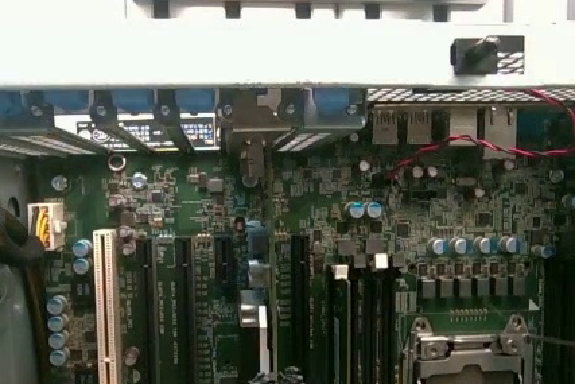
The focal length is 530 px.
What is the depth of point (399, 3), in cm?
30.0
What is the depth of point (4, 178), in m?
0.250
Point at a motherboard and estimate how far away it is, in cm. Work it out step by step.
Position in the image: (360, 280)
Edges: (47, 291), (547, 291)
Span in pixels = 547 - 47 = 500 px
True span ≈ 27.5 cm
Depth = focal length · true span / span in pixels = 530 · 27.5 / 500 = 29.1 cm
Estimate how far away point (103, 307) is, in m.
0.271
